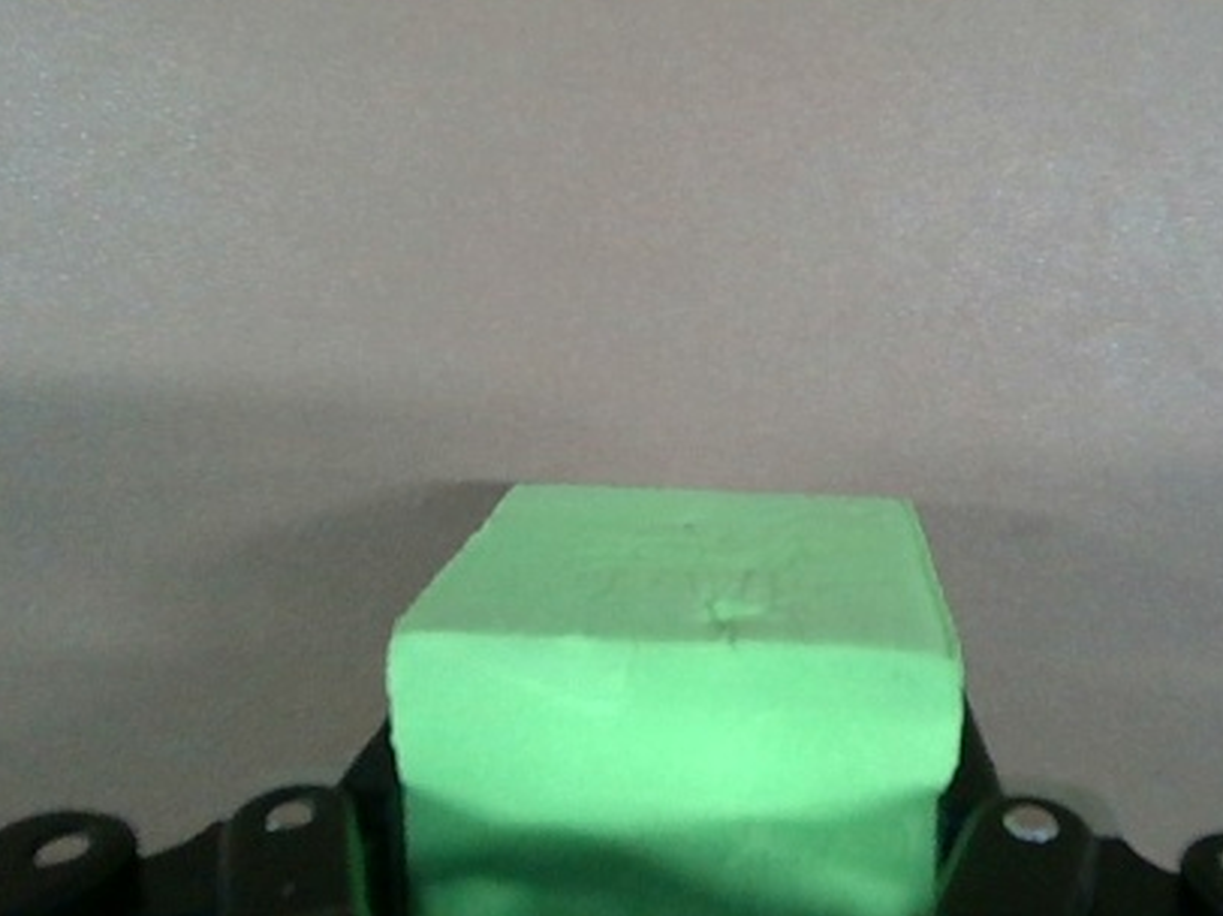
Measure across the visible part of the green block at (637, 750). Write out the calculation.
Real size ~ 5.6 cm
Edge pixels: (399, 750), (956, 750)
Size in pixels = 956 - 399 = 557 px
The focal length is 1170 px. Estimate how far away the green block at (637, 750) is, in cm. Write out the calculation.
Distance = focal length * real size / size in pixels = 1170 * 5.6 / 557 = 11.8 cm
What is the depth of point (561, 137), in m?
0.202
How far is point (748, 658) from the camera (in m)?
0.113
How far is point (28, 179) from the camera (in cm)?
19.3
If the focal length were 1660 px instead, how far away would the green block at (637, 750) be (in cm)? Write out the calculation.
Distance = focal length * real size / size in pixels = 1660 * 5.6 / 557 = 16.7 cm
